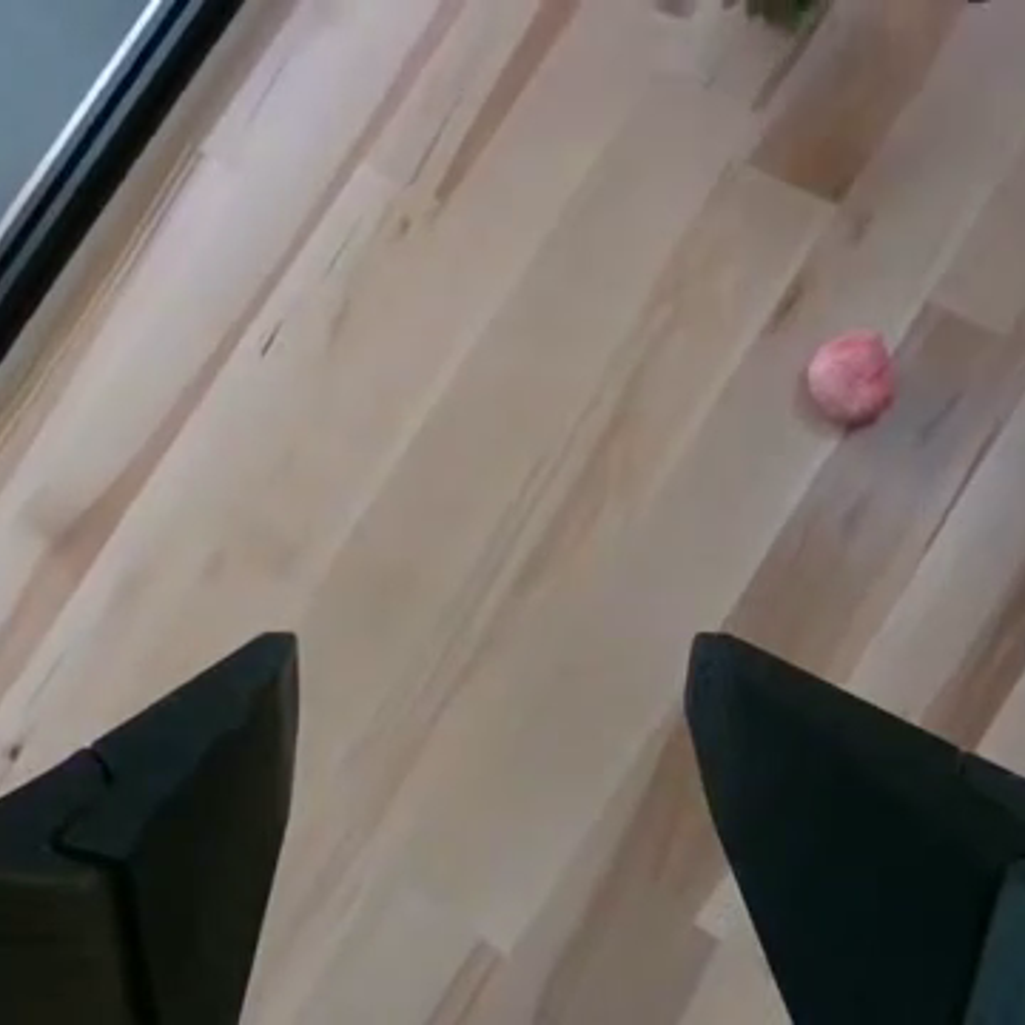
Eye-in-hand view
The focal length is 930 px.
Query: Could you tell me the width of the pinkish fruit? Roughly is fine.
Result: 3 cm
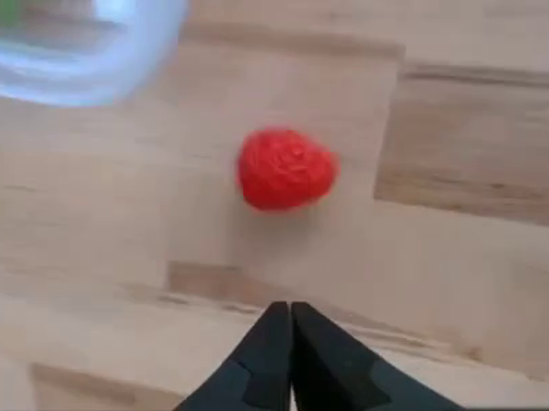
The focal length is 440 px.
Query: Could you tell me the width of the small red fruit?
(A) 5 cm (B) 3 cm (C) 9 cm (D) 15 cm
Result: (B)
